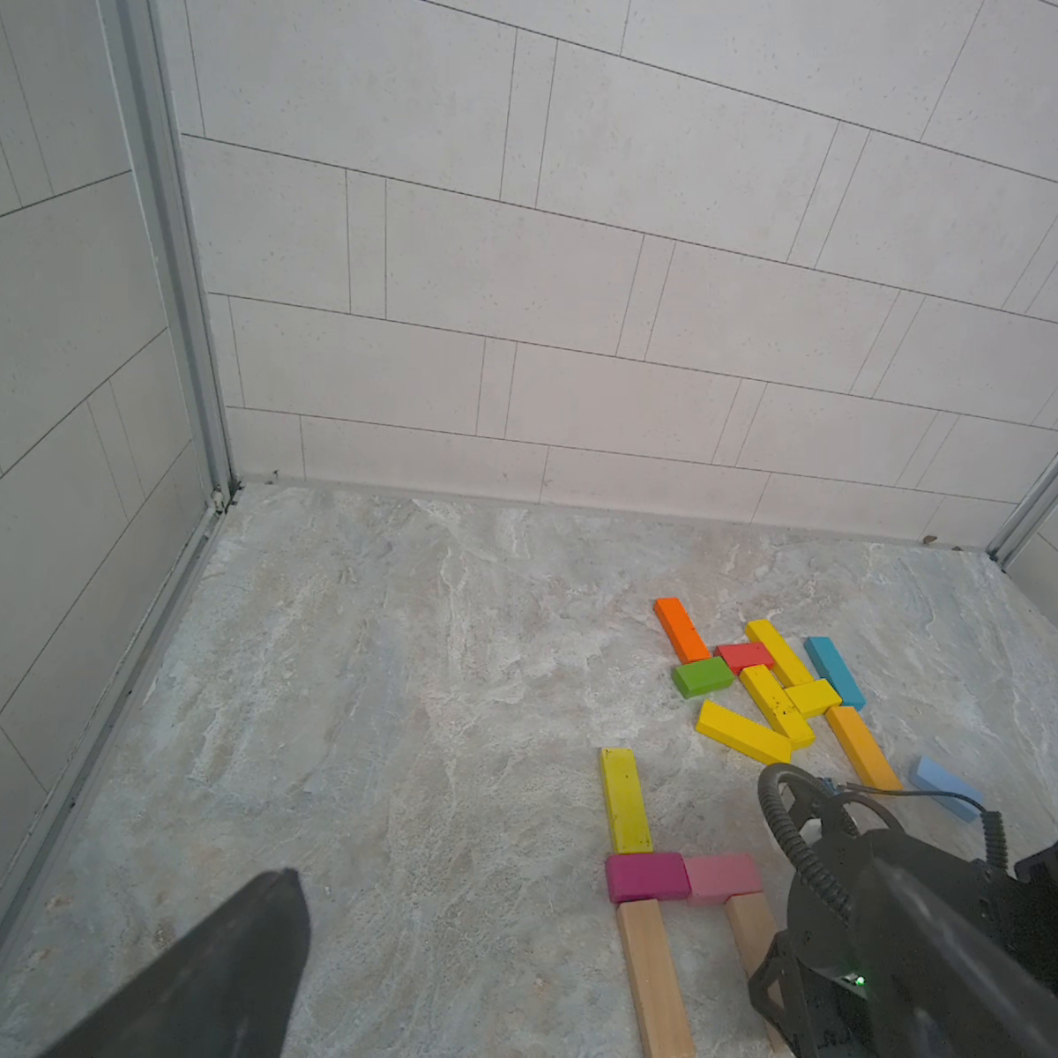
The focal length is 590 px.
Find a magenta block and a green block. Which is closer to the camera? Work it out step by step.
Magenta block: at (645, 875), depth ≈ 43.4 cm
Green block: at (698, 677), depth ≈ 58.3 cm
Comparison: 43.4 < 58.3
Closer to the camera: magenta block
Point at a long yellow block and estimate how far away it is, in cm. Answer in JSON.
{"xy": [793, 674], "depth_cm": 62.1}
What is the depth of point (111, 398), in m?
0.50
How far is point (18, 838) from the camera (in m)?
0.41
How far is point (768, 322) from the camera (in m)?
0.69
